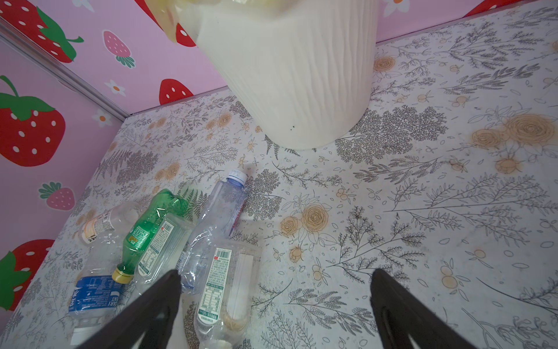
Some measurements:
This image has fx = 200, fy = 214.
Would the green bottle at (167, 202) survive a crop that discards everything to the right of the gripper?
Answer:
yes
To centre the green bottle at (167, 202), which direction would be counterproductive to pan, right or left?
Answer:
right
